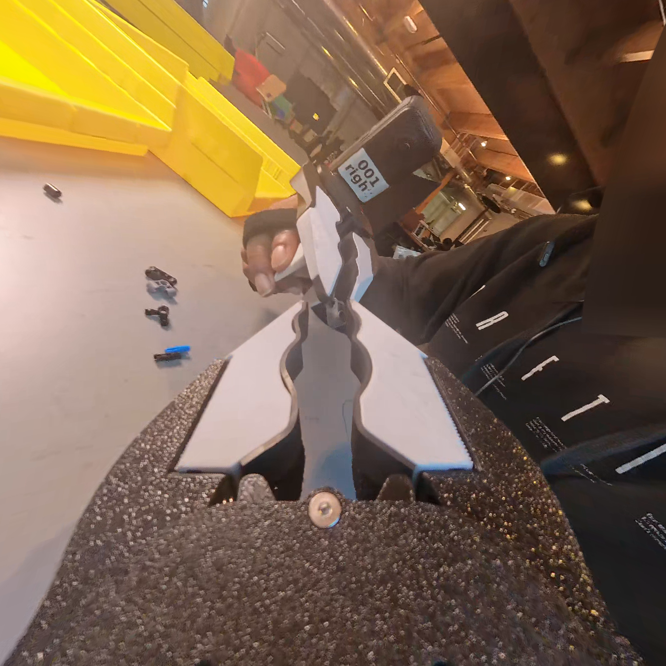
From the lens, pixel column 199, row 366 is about twenty-one centimetres away.
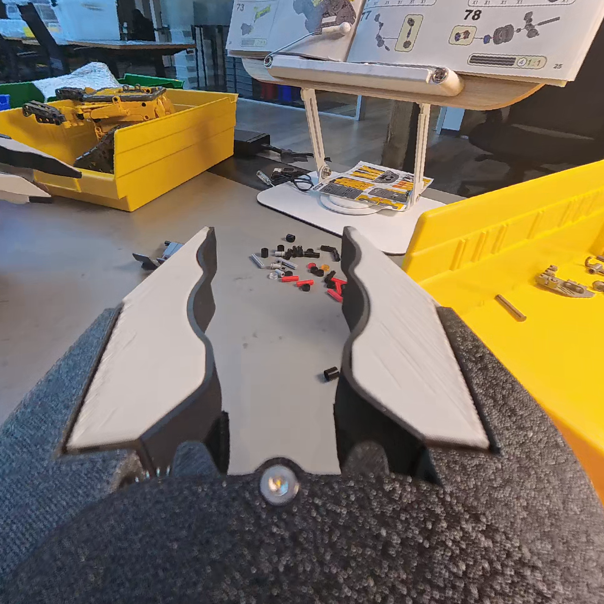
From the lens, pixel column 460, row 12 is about twenty-six centimetres away.
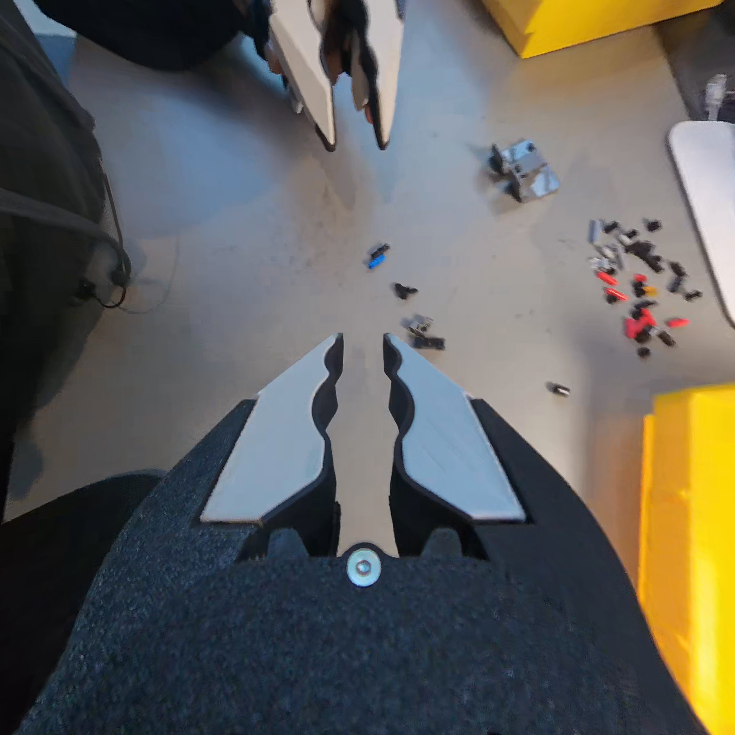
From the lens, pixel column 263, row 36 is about twenty-two centimetres away.
